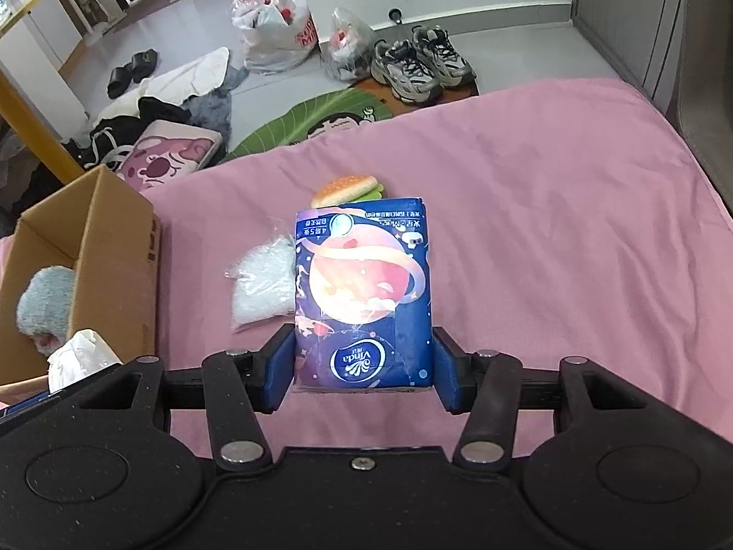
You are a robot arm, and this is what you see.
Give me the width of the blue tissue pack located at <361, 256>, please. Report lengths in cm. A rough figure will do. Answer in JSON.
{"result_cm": 4}
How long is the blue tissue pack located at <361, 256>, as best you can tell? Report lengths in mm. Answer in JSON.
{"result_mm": 62}
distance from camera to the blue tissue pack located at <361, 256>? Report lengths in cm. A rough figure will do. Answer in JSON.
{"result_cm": 13}
